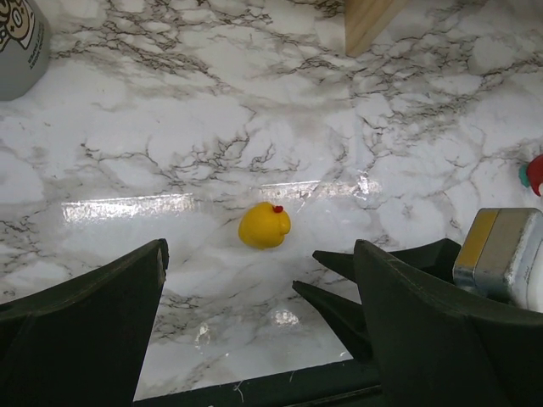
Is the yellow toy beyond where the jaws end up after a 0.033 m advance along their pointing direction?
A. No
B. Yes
B.

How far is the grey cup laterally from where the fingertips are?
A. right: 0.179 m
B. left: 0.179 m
B.

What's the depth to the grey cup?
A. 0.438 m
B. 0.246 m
B.

